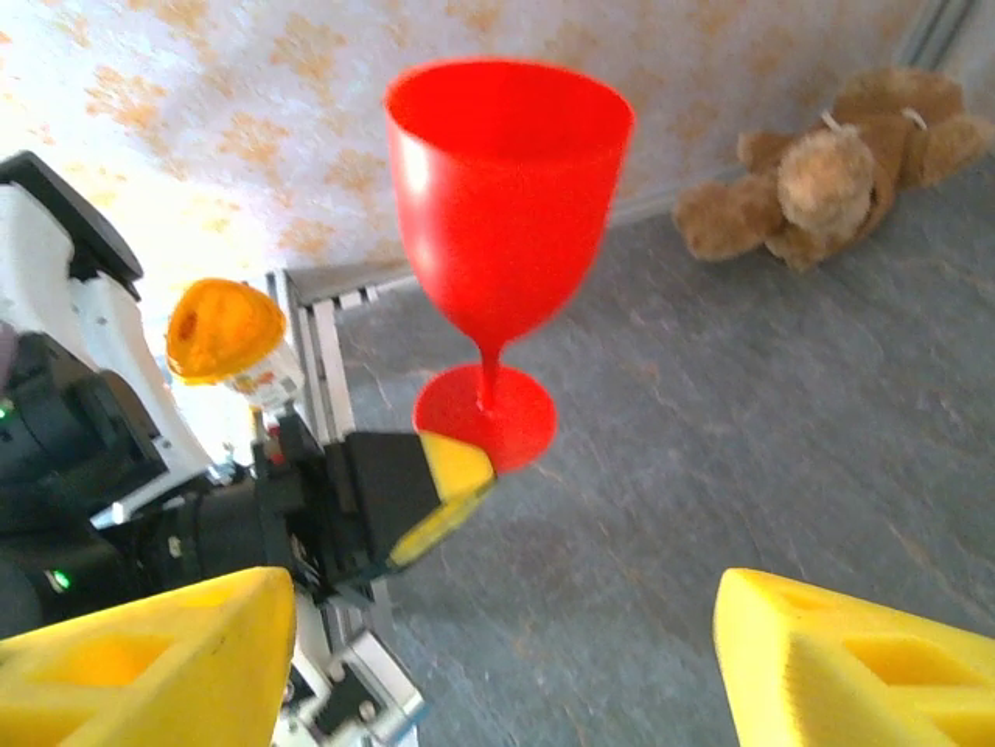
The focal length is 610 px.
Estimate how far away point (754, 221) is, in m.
0.523
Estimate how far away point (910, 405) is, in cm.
50.6
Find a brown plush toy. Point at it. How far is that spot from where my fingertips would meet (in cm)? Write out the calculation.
Where the fingertips would meet: at (506, 597), depth ≈ 9.3 cm
Brown plush toy: at (896, 131), depth ≈ 51.5 cm
Forward = object depth - fingertip depth = 51.5 - 9.3 = 42.2 cm
Right of the fingertips ≈ 33.6 cm
Down from the fingertips ≈ -23.8 cm
Distance = √(forward² + right² + down²) = √(42.2² + 33.6² + (-23.8)²) = 59.0 cm
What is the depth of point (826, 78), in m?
0.655
